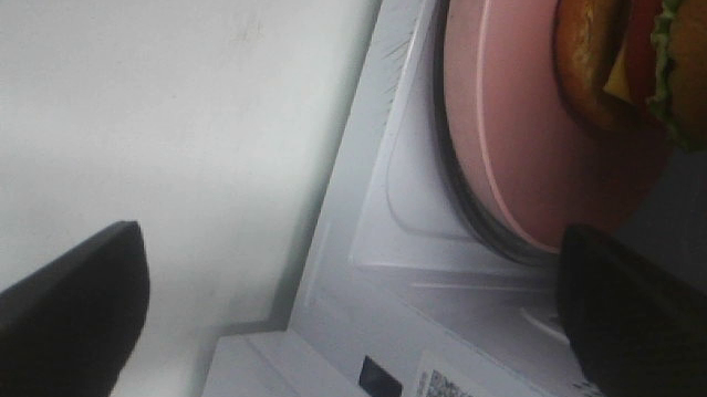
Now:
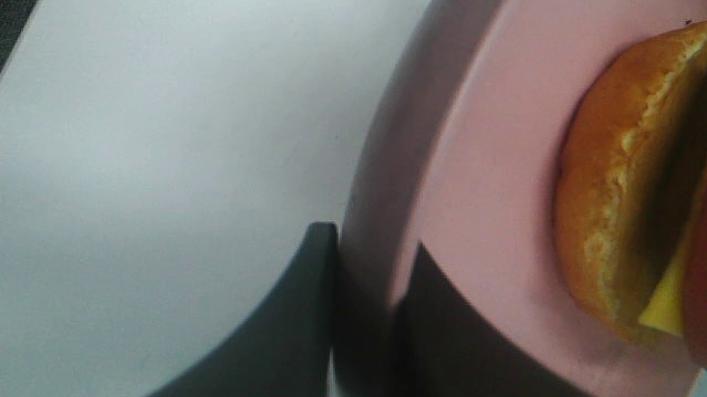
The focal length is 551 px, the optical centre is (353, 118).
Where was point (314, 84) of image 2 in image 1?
out of view
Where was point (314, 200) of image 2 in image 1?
out of view
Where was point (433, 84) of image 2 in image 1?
moved
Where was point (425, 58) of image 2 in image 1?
moved
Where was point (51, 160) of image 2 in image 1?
out of view
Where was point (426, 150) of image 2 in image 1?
moved
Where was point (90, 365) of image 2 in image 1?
out of view
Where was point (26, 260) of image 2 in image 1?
out of view
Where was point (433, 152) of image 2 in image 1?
moved
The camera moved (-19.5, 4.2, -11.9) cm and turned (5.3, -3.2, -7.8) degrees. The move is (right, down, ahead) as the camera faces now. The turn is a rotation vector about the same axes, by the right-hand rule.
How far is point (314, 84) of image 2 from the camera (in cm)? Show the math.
Same point in image 1: out of view, so can't triangulate
Estimated depth ≈ 25.4 cm
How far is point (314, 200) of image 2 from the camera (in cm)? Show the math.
Same point in image 1: out of view, so can't triangulate
Estimated depth ≈ 26.5 cm
